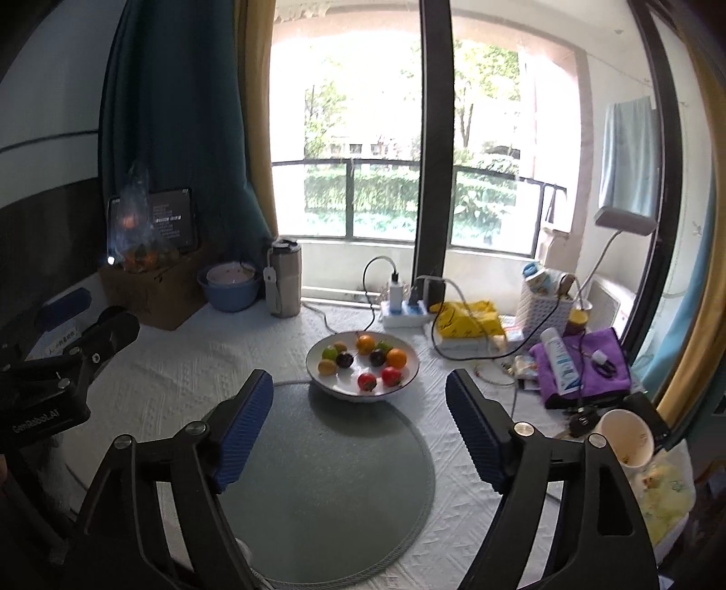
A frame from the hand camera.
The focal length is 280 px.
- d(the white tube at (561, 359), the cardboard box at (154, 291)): 773 millimetres.
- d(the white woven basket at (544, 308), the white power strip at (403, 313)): 292 millimetres.
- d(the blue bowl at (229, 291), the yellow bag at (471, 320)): 499 millimetres.
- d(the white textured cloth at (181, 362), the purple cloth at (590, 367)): 731 millimetres.
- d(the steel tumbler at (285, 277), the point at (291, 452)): 360 millimetres.
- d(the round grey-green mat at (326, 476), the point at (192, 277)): 529 millimetres.
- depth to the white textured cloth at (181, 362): 434 millimetres.
